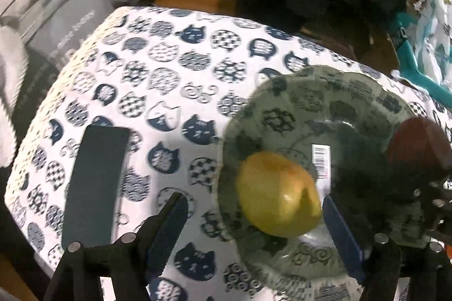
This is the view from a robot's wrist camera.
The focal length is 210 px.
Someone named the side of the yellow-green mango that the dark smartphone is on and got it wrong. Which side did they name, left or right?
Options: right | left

right

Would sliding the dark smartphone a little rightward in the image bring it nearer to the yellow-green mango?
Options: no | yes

yes

